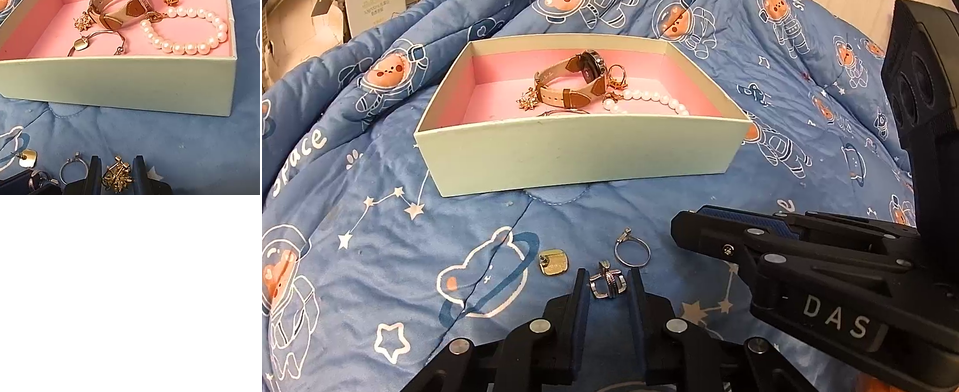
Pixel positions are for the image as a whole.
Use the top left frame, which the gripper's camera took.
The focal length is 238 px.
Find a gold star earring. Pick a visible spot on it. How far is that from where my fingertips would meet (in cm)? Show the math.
Where the fingertips would meet: at (117, 167), depth ≈ 12.9 cm
Gold star earring: at (116, 179), depth ≈ 12.8 cm
Forward = object depth − fingertip depth = 12.8 − 12.9 = -0.1 cm
Right of the fingertips ≈ -0.1 cm
Down from the fingertips ≈ 0.7 cm
Distance = √(forward² + right² + down²) = √((-0.1)² + (-0.1)² + 0.7²) = 0.7 cm
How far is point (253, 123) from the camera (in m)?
0.121
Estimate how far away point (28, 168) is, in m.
0.157
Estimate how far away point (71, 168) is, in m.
0.147
